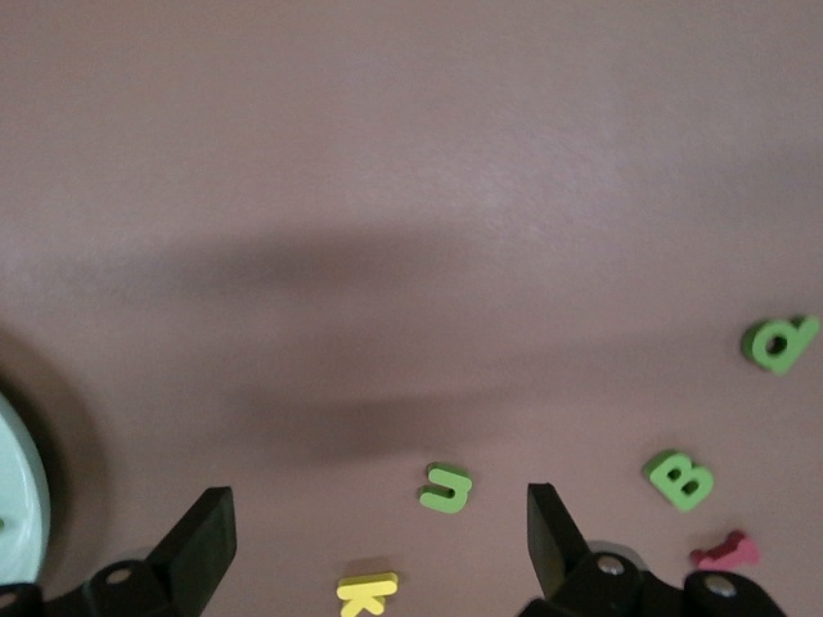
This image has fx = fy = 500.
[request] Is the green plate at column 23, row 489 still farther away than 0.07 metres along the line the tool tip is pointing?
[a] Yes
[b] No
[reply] [a] Yes
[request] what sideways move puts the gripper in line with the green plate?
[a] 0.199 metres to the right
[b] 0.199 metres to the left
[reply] [b] 0.199 metres to the left
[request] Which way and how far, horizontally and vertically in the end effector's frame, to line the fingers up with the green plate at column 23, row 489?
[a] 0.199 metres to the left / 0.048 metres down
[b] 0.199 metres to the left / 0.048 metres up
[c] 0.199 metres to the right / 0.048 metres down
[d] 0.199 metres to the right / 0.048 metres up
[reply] [a] 0.199 metres to the left / 0.048 metres down
